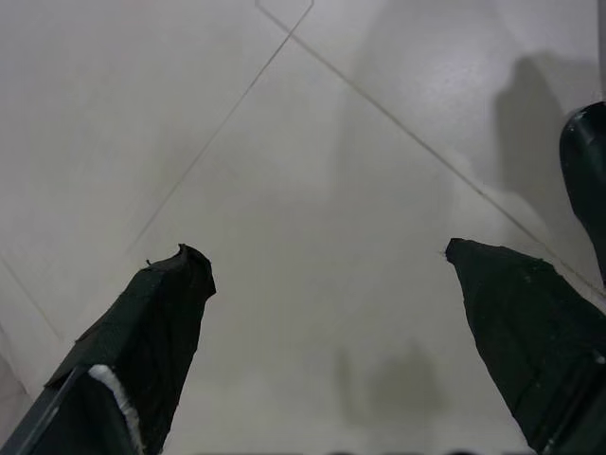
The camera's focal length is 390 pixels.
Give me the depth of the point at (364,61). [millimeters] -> roughly 424 mm
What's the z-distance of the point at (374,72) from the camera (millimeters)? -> roughly 422 mm
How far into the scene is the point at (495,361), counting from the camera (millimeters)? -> roughly 85 mm
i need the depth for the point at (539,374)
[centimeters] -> roughly 7.1 cm
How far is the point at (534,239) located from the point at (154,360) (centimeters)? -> roughly 39.0 cm
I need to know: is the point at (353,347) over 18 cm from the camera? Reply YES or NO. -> YES
